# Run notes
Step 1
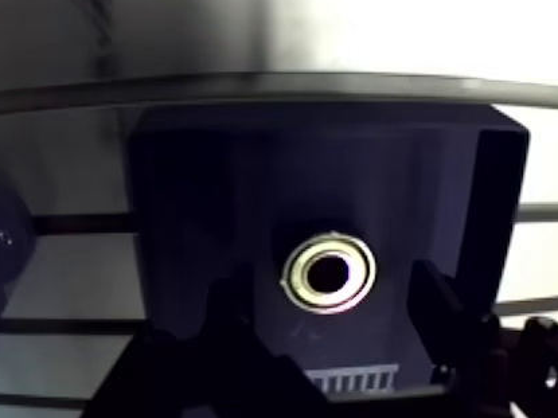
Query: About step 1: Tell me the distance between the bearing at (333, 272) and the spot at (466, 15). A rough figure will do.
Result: 104 mm.
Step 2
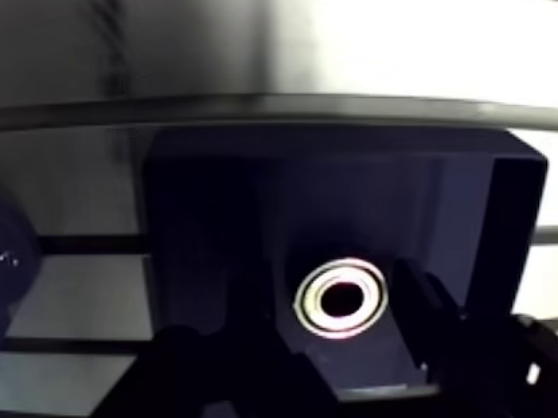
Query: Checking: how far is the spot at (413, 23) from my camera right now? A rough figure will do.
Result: 157 mm.
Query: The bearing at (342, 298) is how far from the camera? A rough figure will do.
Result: 184 mm.
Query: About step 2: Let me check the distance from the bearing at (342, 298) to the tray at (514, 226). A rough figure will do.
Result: 67 mm.
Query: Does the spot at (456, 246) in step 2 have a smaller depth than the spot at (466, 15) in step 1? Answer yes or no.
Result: No.
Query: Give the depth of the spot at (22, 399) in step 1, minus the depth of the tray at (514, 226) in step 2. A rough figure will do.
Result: 61 mm.
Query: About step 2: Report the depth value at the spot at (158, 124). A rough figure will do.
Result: 165 mm.
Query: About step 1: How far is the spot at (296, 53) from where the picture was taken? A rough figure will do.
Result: 165 mm.
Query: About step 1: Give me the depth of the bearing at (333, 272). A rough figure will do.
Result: 186 mm.
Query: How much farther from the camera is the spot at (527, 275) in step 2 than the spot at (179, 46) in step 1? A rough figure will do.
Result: 45 mm.
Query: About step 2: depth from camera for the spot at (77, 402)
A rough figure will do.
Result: 216 mm.
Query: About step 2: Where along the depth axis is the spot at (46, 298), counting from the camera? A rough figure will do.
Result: 191 mm.
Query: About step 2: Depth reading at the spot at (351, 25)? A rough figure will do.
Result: 156 mm.
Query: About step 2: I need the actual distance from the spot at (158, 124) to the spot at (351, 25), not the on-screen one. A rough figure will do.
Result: 71 mm.
